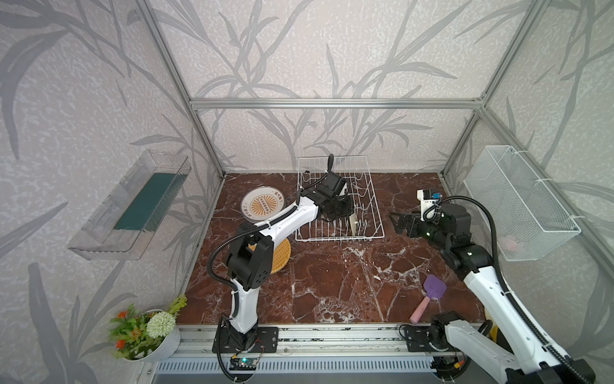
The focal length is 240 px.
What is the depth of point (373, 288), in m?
0.861
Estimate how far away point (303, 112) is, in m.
1.022
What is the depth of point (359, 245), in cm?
97.3
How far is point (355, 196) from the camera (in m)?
1.097
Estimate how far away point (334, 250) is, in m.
0.959
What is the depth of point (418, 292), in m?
0.854
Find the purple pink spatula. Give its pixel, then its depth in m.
(435, 287), 0.856 m
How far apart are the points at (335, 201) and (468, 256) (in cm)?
38.8
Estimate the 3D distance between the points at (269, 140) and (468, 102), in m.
0.874
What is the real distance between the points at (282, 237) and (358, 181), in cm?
71.3
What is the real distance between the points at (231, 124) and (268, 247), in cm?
77.0
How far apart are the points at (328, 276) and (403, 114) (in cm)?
75.2
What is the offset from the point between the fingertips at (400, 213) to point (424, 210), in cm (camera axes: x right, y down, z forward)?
3.1, -1.8, -11.0
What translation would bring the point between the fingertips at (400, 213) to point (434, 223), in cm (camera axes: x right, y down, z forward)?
5.6, 1.6, -11.8
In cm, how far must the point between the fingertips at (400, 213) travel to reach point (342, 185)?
21.7
